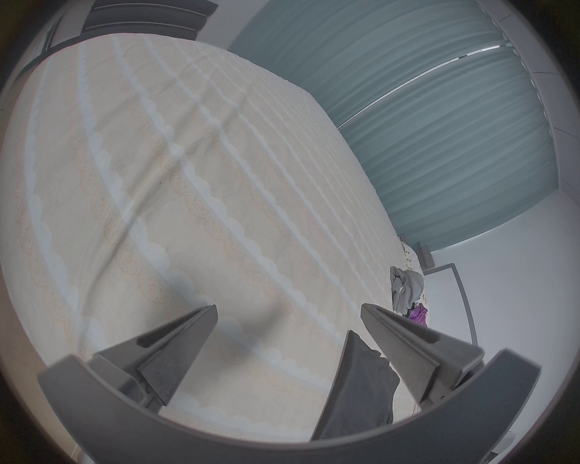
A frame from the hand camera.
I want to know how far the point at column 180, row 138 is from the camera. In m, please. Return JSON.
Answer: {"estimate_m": 0.141}
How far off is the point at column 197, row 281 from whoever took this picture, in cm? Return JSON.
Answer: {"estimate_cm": 11.7}
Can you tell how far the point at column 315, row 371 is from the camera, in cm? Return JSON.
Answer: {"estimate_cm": 16.3}
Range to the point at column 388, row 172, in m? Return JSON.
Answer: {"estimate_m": 1.254}
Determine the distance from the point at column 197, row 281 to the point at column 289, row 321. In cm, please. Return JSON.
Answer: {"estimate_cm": 11.1}
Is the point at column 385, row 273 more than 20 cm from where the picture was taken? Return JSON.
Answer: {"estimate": true}
